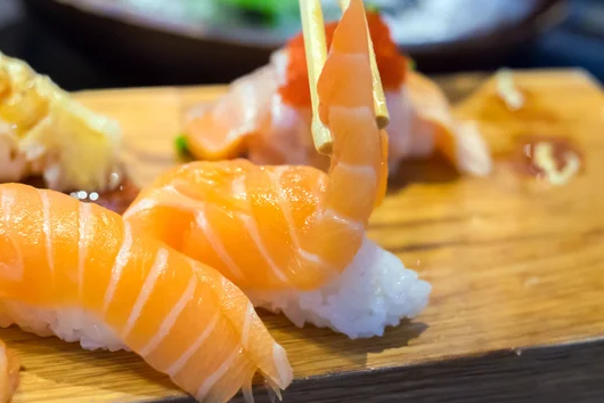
13 cm — is the salmon roe topping closer than that to the camera?
no
So how far away from us is the salmon nigiri sushi at <299, 212> in this picture?
Roughly 22.0 cm from the viewpoint.
Say the depth of the white rice ball at <356, 296>.
Estimated at 22.2 cm.
